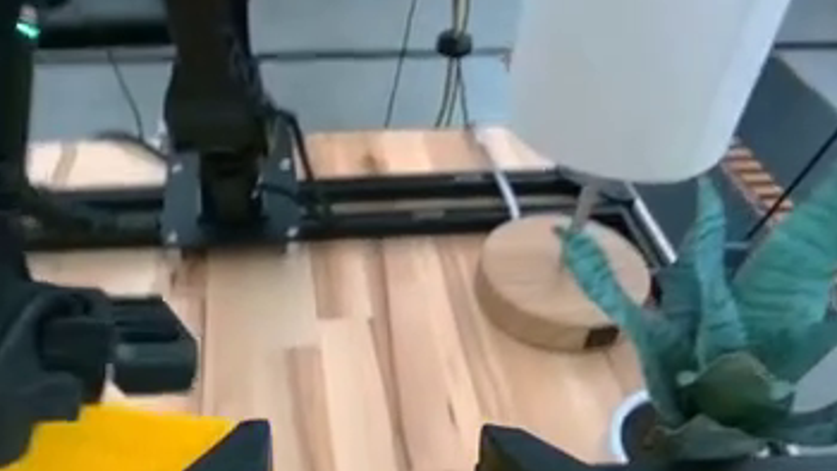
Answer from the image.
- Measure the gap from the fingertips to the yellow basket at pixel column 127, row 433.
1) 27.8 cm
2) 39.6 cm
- 1) 27.8 cm
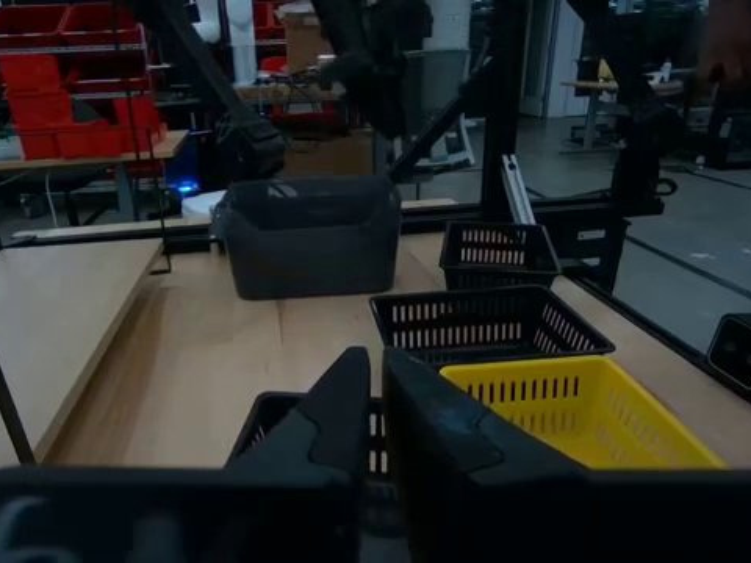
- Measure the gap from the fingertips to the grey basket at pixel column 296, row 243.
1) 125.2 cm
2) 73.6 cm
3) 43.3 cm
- 3) 43.3 cm
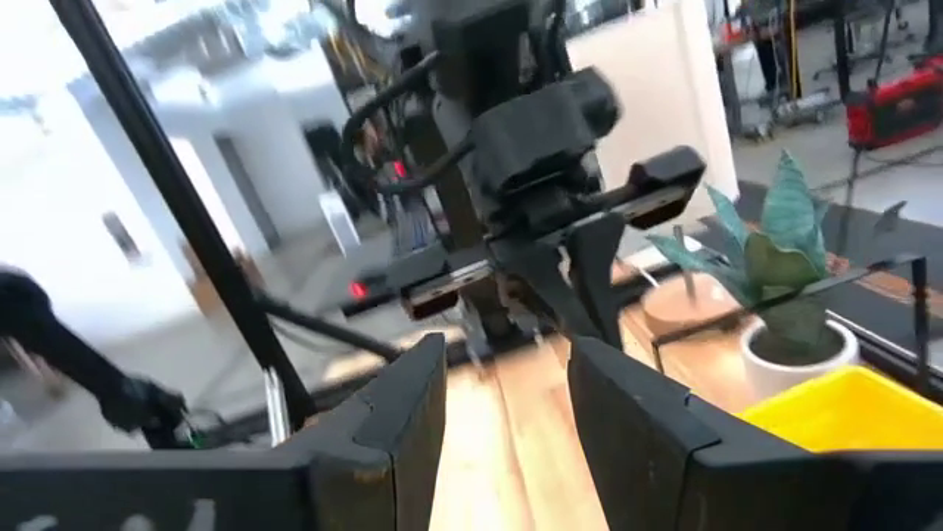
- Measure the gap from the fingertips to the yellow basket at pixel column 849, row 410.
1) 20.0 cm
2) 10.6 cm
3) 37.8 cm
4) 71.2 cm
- 3) 37.8 cm
